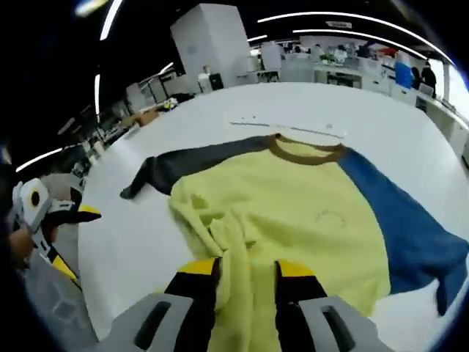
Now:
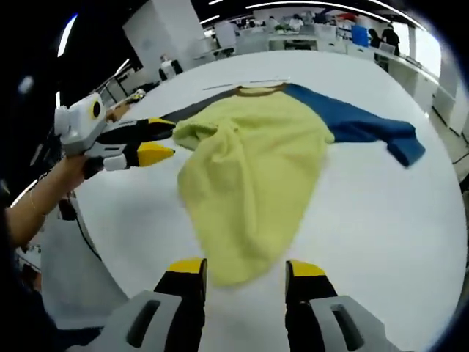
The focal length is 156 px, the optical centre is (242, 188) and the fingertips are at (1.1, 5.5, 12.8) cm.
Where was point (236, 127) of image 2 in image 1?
[253, 239]
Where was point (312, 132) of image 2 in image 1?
[369, 277]
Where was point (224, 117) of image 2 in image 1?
[243, 198]
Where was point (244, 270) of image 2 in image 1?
out of view
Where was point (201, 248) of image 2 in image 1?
out of view
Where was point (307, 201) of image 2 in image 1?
out of view
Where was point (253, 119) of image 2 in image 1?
[284, 228]
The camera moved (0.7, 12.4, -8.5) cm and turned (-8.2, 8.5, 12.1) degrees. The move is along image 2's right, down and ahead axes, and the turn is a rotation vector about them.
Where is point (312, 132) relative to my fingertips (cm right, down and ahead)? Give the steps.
Match in image 1: (369, 277)
Lens distortion: too large to triangulate
Depth ≈ 19.9 cm
Right of the camera ≈ 10.1 cm
Down from the camera ≈ -8.2 cm
Offset = (right, down, depth) - fingertips = (10.1, -8.2, 19.9) - (1.1, 5.5, 12.8) = (9.0, -13.7, 7.1) cm
Between the fingers? no
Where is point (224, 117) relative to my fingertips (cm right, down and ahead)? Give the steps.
Match in image 1: (243, 198)
Lens distortion: too large to triangulate
Depth ≈ 27.4 cm
Right of the camera ≈ -3.4 cm
Down from the camera ≈ -13.6 cm
Offset = (right, down, depth) - fingertips = (-3.4, -13.6, 27.4) - (1.1, 5.5, 12.8) = (-4.5, -19.1, 14.6) cm
Between the fingers? no
